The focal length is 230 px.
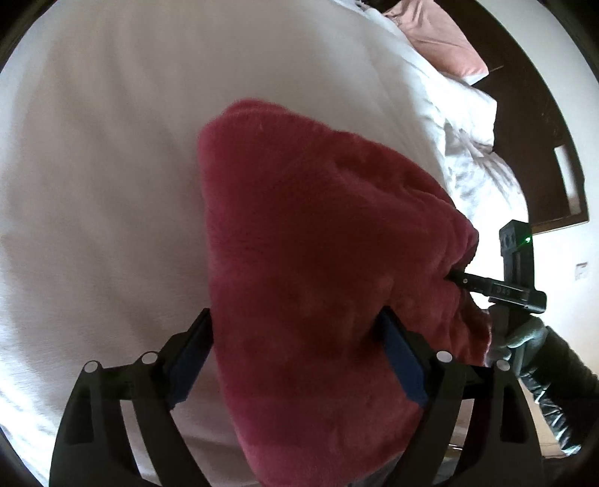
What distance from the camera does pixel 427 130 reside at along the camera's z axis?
14.07 inches

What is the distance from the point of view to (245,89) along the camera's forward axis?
0.529ft

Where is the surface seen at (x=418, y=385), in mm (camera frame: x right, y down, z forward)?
(45, 52, 68)

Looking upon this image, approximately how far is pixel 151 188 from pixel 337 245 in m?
0.12

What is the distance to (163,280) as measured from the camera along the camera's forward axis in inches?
5.08

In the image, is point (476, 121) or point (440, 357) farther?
point (476, 121)

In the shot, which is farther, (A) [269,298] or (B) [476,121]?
(B) [476,121]

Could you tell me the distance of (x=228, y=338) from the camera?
103 millimetres

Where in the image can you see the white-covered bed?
[94, 169]

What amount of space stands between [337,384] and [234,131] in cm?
14.3

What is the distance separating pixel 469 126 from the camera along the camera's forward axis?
2.011 feet

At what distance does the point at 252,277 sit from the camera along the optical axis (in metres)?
0.11

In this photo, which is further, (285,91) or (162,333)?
(285,91)

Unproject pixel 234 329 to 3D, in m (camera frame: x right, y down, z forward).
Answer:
(-0.031, 0.039, 0.104)

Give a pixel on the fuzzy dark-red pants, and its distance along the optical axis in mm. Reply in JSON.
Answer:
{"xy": [307, 270], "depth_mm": 111}

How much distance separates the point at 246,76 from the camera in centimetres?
16.1

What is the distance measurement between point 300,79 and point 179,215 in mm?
180

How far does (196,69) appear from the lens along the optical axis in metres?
0.14

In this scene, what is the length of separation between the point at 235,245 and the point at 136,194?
0.266ft
